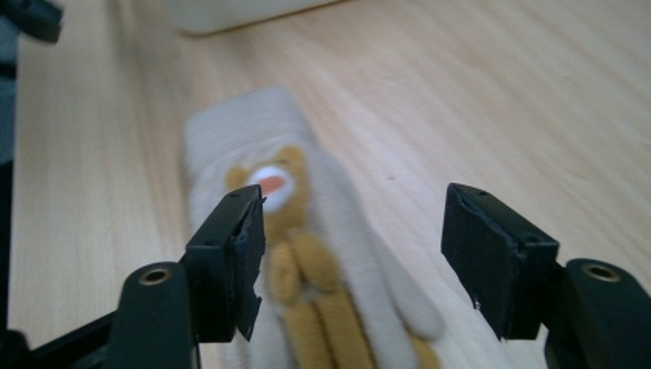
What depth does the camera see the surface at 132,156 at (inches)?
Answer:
From the viewpoint of this photo, the surface at 132,156 is 9.3 in away.
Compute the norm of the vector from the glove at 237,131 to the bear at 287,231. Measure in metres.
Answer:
Measured point to point, the glove at 237,131 and the bear at 287,231 are 0.075 m apart.
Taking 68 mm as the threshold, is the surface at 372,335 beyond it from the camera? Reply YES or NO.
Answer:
YES
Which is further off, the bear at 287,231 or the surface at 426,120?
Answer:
Of the bear at 287,231 and the surface at 426,120, the more remote from the camera is the surface at 426,120.
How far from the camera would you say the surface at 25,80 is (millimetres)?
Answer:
Seen from the camera, the surface at 25,80 lies at a depth of 271 mm.
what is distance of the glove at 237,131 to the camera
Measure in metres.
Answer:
From where the picture was taken, the glove at 237,131 is about 0.198 m away.
